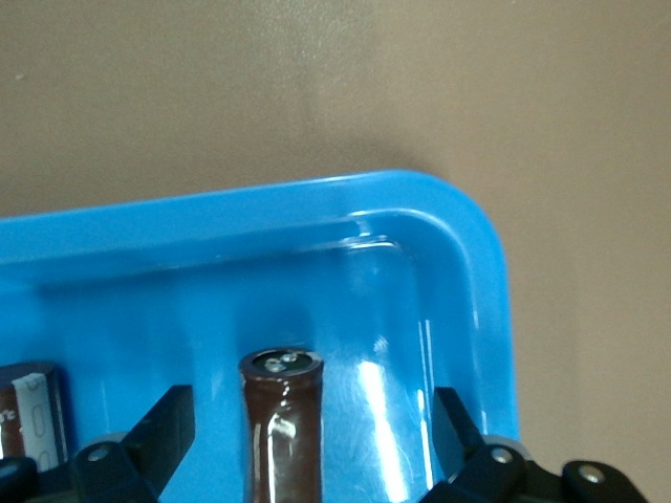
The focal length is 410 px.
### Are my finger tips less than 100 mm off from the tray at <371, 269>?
Yes

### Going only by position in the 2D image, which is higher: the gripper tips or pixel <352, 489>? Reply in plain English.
In the 2D image, the gripper tips appear higher than pixel <352, 489>.

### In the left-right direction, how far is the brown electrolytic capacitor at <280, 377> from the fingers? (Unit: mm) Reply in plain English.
Should be 8 mm to the left.

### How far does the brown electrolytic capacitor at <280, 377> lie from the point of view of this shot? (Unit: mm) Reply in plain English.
Roughly 125 mm from the viewpoint.

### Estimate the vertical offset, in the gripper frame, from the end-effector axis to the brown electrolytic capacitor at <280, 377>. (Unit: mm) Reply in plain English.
Move 28 mm up.

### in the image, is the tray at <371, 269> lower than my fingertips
No.

